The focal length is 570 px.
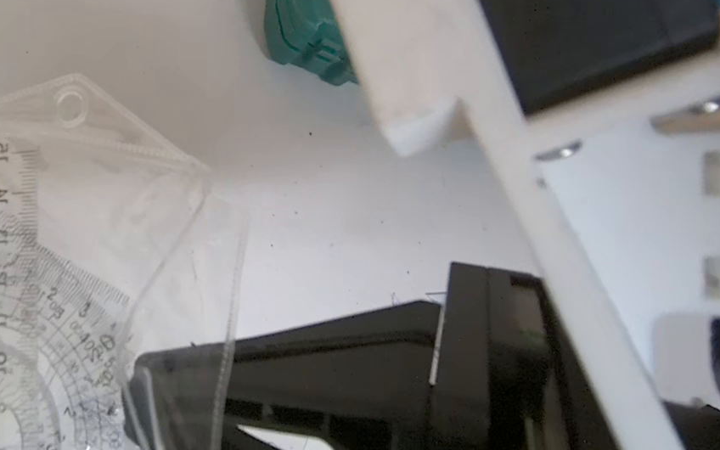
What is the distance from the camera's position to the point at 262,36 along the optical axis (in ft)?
1.377

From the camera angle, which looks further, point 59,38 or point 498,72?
point 59,38

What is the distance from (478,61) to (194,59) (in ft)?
1.070

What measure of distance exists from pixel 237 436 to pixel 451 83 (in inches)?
4.25

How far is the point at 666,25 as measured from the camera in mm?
91

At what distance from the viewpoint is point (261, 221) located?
15.01 inches

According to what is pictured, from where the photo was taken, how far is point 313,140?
0.425 meters

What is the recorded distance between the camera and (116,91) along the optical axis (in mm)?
335

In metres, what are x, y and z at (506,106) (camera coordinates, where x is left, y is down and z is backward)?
(-0.020, -0.017, -0.092)

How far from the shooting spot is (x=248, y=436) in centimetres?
15.8

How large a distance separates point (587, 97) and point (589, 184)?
0.047 feet

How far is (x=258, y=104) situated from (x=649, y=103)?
334mm

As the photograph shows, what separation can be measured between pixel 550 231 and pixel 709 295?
32 mm

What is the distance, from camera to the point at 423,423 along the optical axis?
12.7 centimetres

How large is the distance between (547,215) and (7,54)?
1.061 feet

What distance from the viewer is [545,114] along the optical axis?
9.3 centimetres

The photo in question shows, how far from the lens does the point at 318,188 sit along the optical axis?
0.417 metres

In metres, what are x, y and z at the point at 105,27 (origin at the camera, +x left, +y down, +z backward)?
(0.165, -0.123, -0.340)

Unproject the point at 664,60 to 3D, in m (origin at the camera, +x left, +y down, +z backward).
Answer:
(-0.039, -0.022, -0.093)
